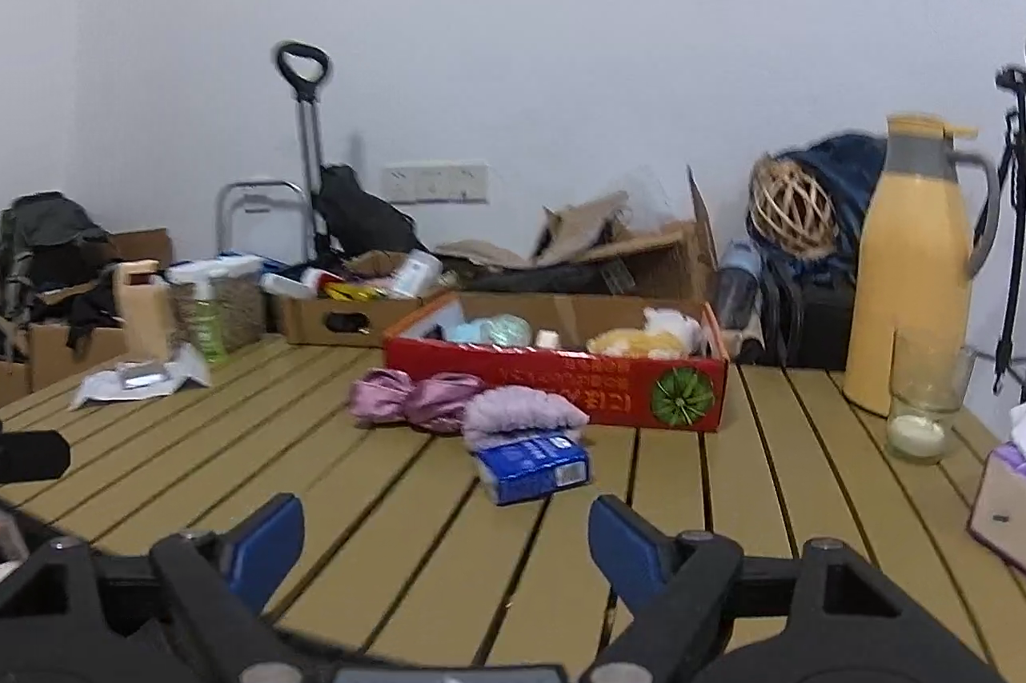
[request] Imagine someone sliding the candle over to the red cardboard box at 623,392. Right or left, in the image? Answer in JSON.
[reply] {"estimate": "left"}
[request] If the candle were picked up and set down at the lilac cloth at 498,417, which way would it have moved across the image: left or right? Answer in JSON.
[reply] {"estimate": "left"}
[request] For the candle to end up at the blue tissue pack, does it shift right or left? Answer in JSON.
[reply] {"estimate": "left"}
